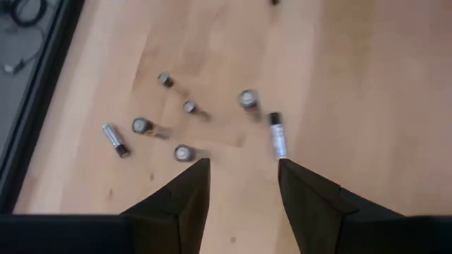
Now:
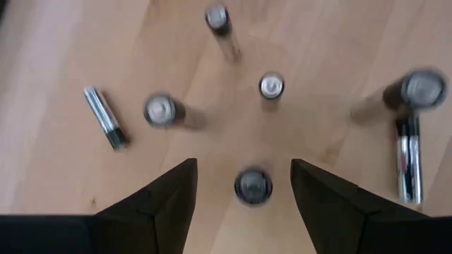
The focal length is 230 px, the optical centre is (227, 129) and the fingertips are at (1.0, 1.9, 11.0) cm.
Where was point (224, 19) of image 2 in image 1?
[166, 78]
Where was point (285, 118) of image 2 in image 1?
[214, 124]
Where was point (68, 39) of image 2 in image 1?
[91, 97]
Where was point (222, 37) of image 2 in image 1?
[170, 87]
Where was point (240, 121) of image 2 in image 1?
[190, 130]
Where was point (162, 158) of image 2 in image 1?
[149, 159]
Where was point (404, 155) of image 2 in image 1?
[273, 134]
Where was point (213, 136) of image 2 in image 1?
[176, 141]
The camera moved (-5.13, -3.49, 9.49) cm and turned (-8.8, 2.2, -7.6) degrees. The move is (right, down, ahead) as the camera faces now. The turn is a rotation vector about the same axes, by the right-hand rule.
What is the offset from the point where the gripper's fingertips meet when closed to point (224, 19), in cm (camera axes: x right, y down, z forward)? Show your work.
In image 1: (166, 78)
Lens distortion: small
Without the rotation = (166, 78) rotated by (8.8, -2.2, 7.6) degrees = (163, 30)
Shift in x = 163 − 224 = -61 px
Pixels from centre = 163 − 227 = -64 px
Depth = (focal length × move right − pixels from centre × move ahead) ÷ shift = (230 × (-5.13) − (-64) × 9.49) ÷ (-61) = (-1179.9 − (-607.36)) ÷ (-61) = -572.54 ÷ (-61) = 9.4 cm
Right of the camera = (x − centre x) × depth ÷ focal length = (224 − 227) × 9.4 ÷ 230 = -0.1 cm
Down from the camera = (y − centre y) × depth ÷ focal length = (19 − 129) × 9.4 ÷ 230 = -4.5 cm
Offset = (right, down, depth) − fingertips = (-0.1, -4.5, 9.4) − (1.0, 1.9, 11.0) = (-1.1, -6.4, -1.6) cm
Is that point where the fingertips would close? no
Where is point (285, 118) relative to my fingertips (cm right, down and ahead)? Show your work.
In image 1: (214, 124)
Lens distortion: small
Without the rotation = (214, 124) rotated by (8.8, -2.2, 7.6) degrees = (208, 86)
Shift in x = 208 − 285 = -77 px
Pixels from centre = 208 − 227 = -19 px
Depth = (focal length × move right − pixels from centre × move ahead) ÷ shift = (230 × (-5.13) − (-19) × 9.49) ÷ (-77) = (-1179.9 − (-180.31)) ÷ (-77) = -999.59 ÷ (-77) = 13.0 cm
Right of the camera = (x − centre x) × depth ÷ focal length = (285 − 227) × 13.0 ÷ 230 = 3.3 cm
Down from the camera = (y − centre y) × depth ÷ focal length = (118 − 129) × 13.0 ÷ 230 = -0.6 cm
Offset = (right, down, depth) − fingertips = (3.3, -0.6, 13.0) − (1.0, 1.9, 11.0) = (2.3, -2.5, 2.0) cm
Is that point where the fingertips would close? no
